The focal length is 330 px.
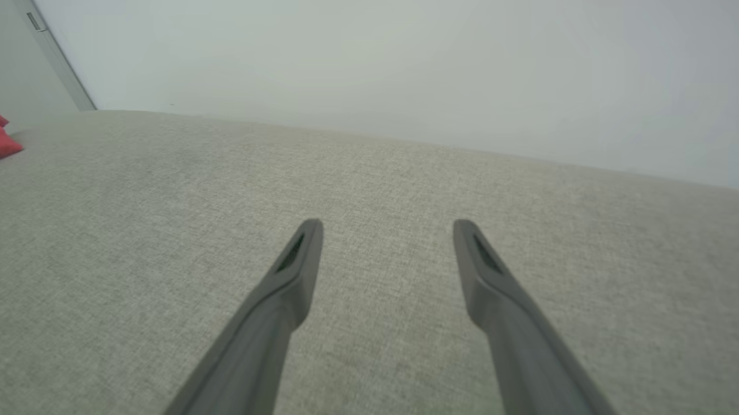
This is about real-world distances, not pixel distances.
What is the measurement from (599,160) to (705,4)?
0.578ft

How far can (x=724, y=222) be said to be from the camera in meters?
0.175

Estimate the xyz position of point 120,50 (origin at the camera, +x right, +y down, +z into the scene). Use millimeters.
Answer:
(-480, -302, 630)

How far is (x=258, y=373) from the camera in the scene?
66 millimetres

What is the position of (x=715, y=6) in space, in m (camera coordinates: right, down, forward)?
(0.315, -0.184, 0.268)

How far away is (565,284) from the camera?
5.76 inches

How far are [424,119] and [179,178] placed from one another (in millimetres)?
312

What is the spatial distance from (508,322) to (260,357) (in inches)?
2.10

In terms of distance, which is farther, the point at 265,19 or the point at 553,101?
the point at 265,19

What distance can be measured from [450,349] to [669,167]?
1.334ft

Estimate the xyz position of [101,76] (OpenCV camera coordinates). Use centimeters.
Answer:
(-57.5, -28.1, 70.3)

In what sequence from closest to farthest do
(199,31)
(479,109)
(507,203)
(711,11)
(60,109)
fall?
(507,203)
(711,11)
(479,109)
(199,31)
(60,109)

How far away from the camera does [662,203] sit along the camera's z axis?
194 mm

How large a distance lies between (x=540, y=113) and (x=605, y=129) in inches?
2.92

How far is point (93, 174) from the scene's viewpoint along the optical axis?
27.5 cm

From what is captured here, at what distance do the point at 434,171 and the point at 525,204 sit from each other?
0.231 ft

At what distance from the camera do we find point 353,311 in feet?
0.475

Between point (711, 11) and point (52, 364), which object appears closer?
point (52, 364)

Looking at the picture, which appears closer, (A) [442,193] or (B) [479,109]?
(A) [442,193]

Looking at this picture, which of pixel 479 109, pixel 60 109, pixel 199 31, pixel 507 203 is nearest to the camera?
pixel 507 203

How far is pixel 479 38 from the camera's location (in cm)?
36.7

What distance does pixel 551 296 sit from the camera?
141 millimetres

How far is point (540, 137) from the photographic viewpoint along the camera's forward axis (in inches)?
15.77
